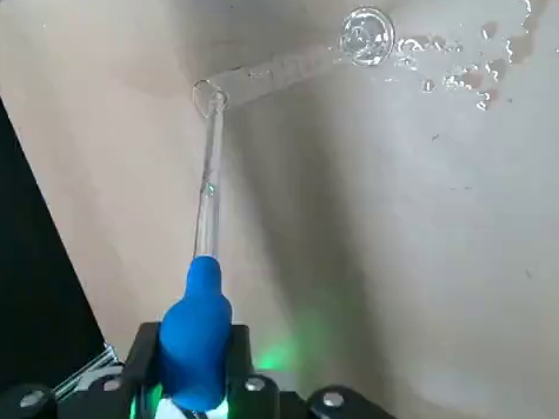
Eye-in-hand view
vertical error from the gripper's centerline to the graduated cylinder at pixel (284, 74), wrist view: 5 inches up
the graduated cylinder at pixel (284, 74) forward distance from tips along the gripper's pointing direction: 10 inches
